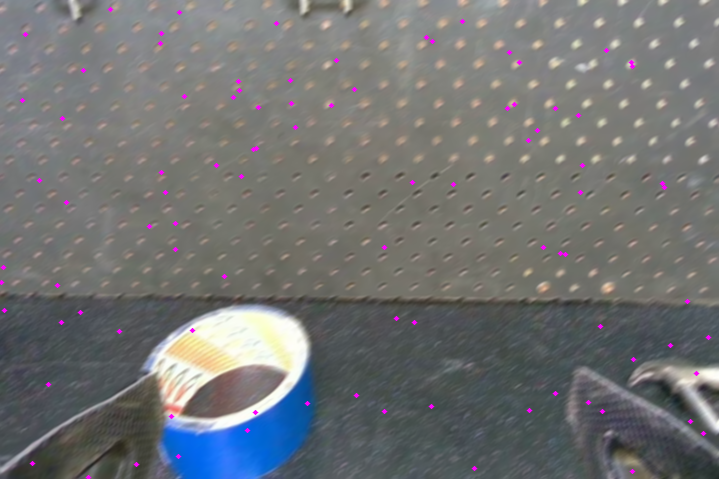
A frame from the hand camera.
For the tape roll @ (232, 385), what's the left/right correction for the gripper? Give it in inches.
left by 3.6
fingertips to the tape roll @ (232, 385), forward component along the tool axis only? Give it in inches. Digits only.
5.3
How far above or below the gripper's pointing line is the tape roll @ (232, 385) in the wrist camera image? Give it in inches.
down by 5.7
